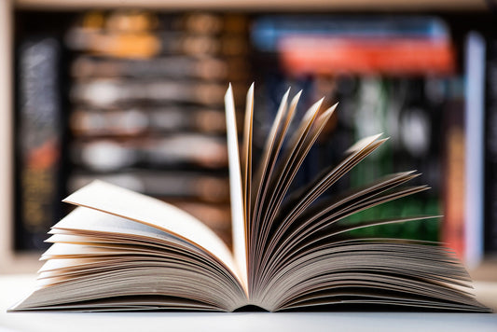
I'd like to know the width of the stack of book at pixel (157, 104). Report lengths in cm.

18.2

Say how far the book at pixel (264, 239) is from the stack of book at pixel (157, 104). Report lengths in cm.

37.1

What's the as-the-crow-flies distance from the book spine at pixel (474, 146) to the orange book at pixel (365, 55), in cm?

14.3

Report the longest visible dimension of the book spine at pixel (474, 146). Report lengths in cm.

22.7

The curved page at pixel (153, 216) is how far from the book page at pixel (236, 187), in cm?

5.5

